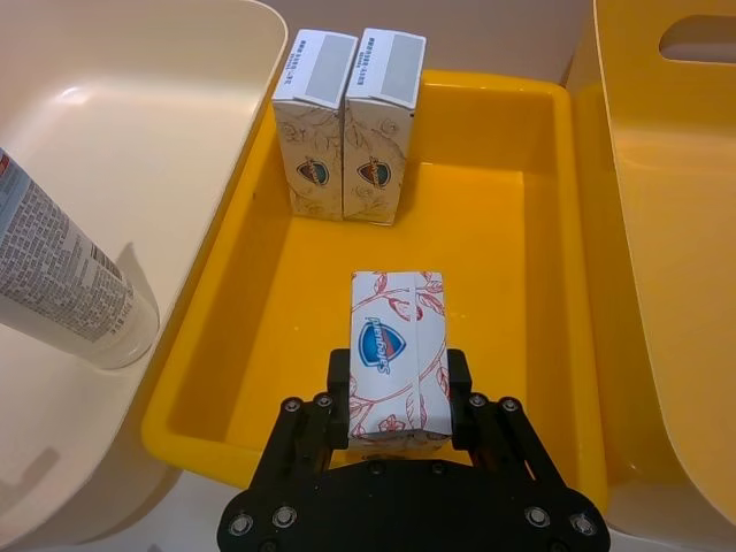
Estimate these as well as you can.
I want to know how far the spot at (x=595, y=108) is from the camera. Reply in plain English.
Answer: The distance between the lens and the spot at (x=595, y=108) is 21.3 centimeters.
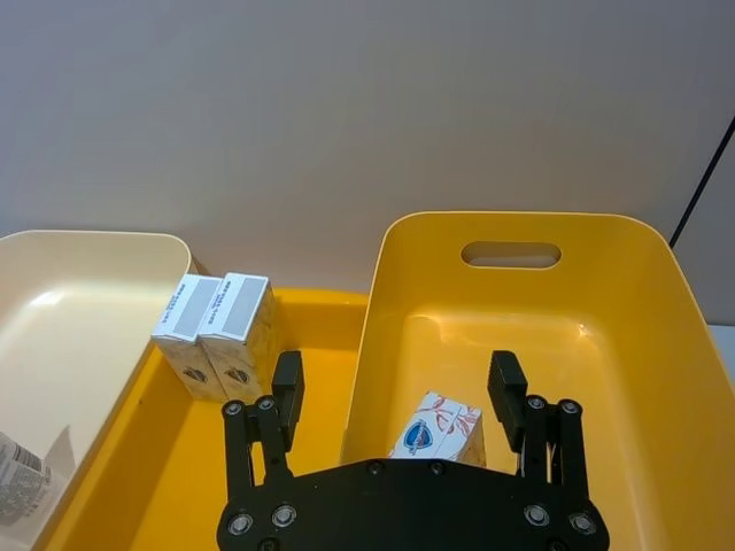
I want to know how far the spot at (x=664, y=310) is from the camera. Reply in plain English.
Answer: The distance between the lens and the spot at (x=664, y=310) is 30.6 centimeters.
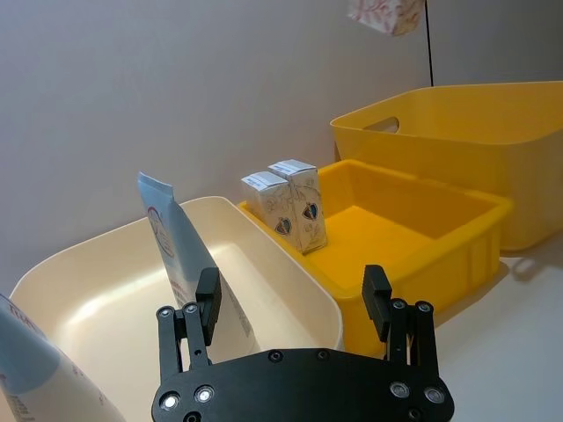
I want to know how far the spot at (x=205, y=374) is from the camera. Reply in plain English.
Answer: The distance between the lens and the spot at (x=205, y=374) is 11.6 centimeters.
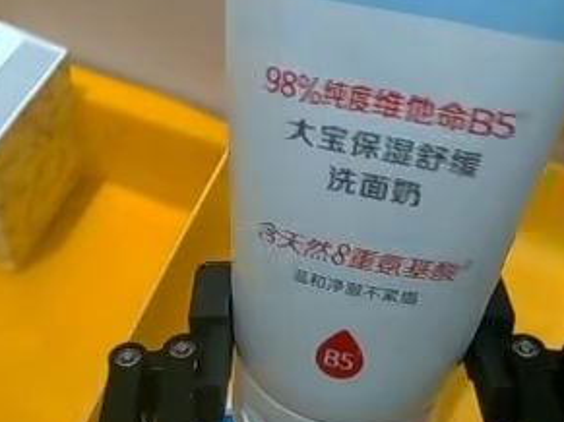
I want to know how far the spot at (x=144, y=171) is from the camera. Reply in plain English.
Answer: The distance between the lens and the spot at (x=144, y=171) is 37.2 centimeters.
